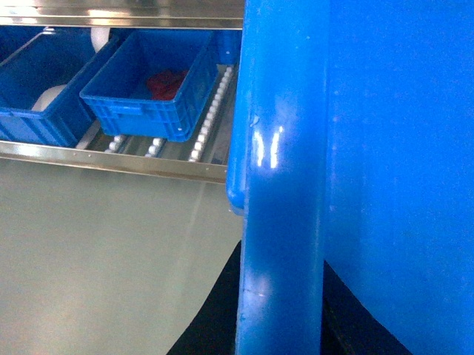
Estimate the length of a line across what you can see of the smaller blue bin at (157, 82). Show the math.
Physical size: about 37.8 cm
Opposite edges: (95, 76), (212, 88)
Size in the image = sqrt((212 - 95)^2 + (88 - 76)^2) = 118 px
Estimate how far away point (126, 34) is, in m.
1.08
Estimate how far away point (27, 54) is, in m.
1.08
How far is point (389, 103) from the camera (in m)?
0.22
